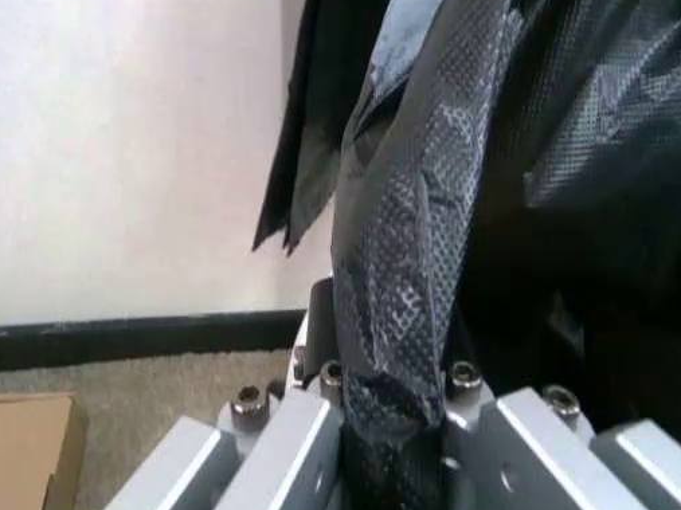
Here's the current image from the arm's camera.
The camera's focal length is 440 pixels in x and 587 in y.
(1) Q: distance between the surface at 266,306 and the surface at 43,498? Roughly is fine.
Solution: 27cm.
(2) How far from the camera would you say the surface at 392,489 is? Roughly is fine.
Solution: 9cm.
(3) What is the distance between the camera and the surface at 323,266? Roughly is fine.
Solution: 54cm.
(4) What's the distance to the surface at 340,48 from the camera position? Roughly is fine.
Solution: 30cm.
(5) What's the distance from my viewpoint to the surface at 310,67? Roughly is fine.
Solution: 29cm.
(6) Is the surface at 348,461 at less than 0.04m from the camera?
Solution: No.
